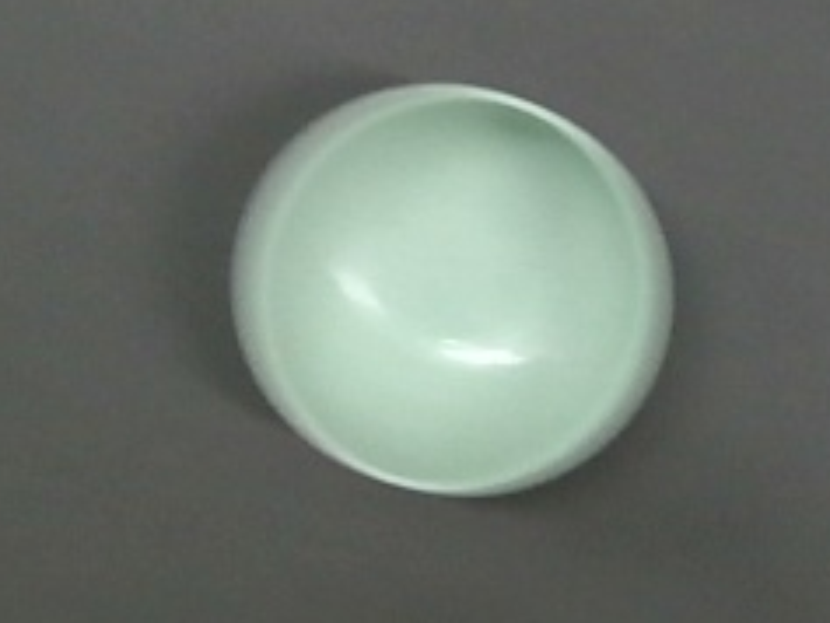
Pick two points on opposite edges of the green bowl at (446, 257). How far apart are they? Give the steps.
Actual span ≈ 13.5 cm
Edges: (388, 481), (515, 99)
Span in the image = sqrt((515 - 388)^2 + (481 - 99)^2) = 403 px
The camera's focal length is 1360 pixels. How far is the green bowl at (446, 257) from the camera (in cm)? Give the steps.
Depth = focal length * actual span / span in the image = 1360 * 13.5 / 403 = 45.6 cm
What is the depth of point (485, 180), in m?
0.48
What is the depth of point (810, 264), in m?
0.50
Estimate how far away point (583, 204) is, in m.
0.46
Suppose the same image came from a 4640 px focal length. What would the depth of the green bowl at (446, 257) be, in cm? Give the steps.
Depth = focal length * actual span / span in the image = 4640 * 13.5 / 403 = 155.4 cm
